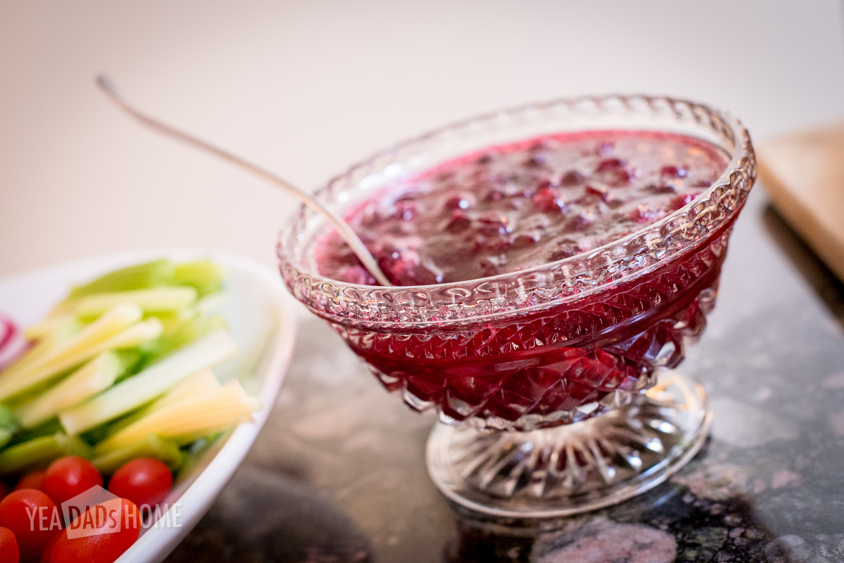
### How much is the width of the crystal pedestal bowl (inches)? Round it. Tell me briefly.
About 5 in across.

### Range to the cherry tomato near column 142, row 481 (inches)? Round it. Tell me briefly.
15 in from the camera.

### What's the real length of the glass bowl rim, longest dimension (inches)? Round it. Answer in a sentence.
I make the glass bowl rim about 6 in.

